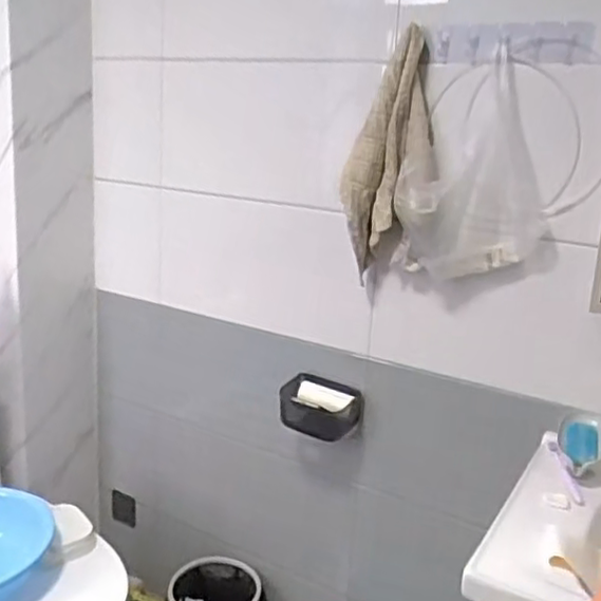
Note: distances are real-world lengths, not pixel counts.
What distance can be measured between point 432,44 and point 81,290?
100.0cm

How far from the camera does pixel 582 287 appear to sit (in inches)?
44.64

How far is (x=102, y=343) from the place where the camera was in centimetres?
167.4

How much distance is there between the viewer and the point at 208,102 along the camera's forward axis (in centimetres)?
145.3

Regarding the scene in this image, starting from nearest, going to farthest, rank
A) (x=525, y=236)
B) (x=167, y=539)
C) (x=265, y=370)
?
(x=525, y=236) < (x=265, y=370) < (x=167, y=539)

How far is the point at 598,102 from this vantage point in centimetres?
106.7

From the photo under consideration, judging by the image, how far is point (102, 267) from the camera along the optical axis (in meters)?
1.672

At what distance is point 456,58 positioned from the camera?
114.8 centimetres

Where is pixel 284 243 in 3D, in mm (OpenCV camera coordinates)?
(-36, -129, 1539)

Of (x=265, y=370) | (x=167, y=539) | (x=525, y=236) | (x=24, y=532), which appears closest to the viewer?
(x=525, y=236)

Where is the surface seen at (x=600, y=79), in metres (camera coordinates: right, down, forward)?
(0.467, -0.344, 1.047)

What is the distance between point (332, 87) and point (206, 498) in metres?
1.037

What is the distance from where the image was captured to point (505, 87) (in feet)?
3.639

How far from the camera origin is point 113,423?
1738 millimetres

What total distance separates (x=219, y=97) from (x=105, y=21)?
33.9 centimetres

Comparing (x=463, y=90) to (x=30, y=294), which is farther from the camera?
(x=30, y=294)

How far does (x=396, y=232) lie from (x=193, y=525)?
983mm

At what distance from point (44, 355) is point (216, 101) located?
0.695 metres

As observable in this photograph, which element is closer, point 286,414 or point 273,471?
point 286,414

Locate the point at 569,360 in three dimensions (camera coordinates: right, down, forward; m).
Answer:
(0.468, 0.104, 1.179)

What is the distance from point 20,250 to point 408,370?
0.889 m

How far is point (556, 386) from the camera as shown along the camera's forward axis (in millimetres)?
1194
